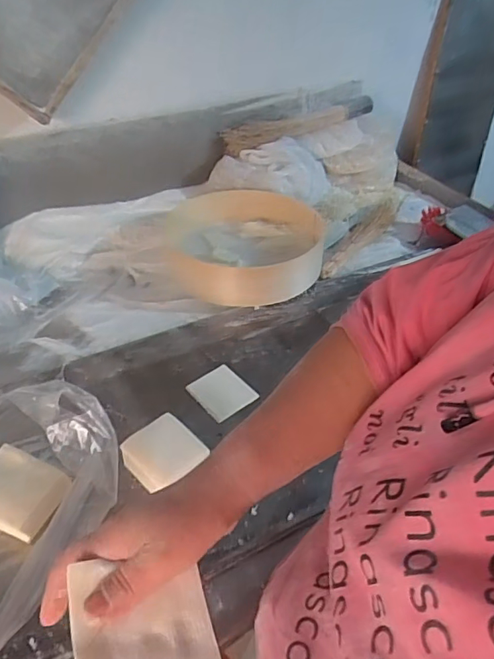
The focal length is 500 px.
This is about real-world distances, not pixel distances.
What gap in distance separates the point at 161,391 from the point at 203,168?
25.01 inches

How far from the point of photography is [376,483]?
29.1 cm

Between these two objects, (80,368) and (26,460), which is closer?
(26,460)

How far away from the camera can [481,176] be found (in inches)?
89.15

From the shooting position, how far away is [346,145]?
3.941 ft

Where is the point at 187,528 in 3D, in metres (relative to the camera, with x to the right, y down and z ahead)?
(-0.036, 0.121, 0.304)

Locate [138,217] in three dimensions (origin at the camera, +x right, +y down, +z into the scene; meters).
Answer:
(-0.237, -0.243, 1.091)

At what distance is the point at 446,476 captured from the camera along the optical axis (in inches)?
9.39

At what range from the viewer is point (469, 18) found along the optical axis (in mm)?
1345

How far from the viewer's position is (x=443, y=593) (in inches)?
8.36

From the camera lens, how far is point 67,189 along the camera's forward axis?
39.48 inches

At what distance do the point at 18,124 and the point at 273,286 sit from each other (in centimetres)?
51.4

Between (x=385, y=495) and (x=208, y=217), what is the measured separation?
0.86 meters

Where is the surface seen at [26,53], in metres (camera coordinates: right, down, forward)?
(-0.339, -0.423, 0.769)

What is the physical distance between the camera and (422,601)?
0.22 meters

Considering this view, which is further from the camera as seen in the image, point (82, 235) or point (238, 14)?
point (238, 14)

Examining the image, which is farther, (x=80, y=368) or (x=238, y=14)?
(x=238, y=14)

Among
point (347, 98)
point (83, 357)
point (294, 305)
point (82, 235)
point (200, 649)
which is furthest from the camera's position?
point (347, 98)

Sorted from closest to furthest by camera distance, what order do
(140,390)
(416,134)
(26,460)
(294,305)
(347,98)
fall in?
1. (26,460)
2. (140,390)
3. (294,305)
4. (347,98)
5. (416,134)

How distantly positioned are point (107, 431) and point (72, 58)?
655 mm

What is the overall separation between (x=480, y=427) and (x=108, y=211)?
0.97 m

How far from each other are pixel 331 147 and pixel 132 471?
91.1 cm

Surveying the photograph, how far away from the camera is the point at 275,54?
4.285ft
